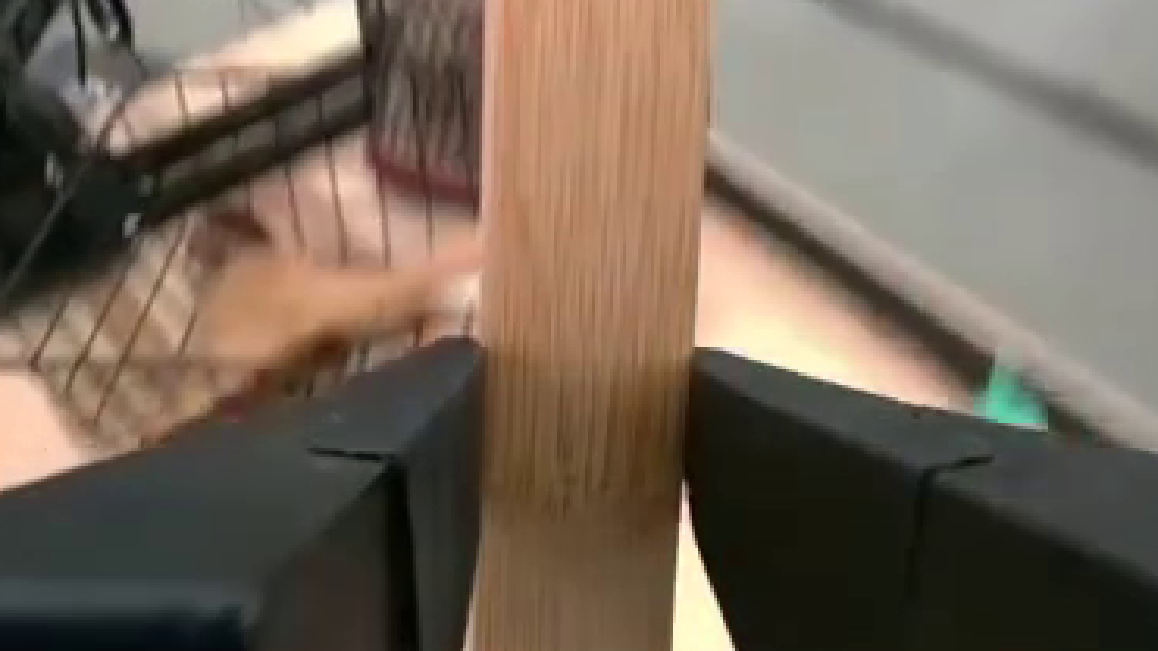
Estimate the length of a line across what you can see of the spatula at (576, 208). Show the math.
Physical size ≈ 2.1 cm
Edge pixels: (483, 206), (699, 212)
Size in pixels = √((699 − 483)² + (212 − 206)²) = 216 px
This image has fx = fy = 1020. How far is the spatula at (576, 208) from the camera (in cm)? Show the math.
Depth = focal length × physical size / size in pixels = 1020 × 2.1 / 216 = 9.9 cm
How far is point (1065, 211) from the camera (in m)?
1.86
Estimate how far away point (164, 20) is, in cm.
264.7
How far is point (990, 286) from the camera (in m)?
1.76
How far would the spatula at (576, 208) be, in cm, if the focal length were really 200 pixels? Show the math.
Depth = focal length × physical size / size in pixels = 200 × 2.1 / 216 = 1.9 cm
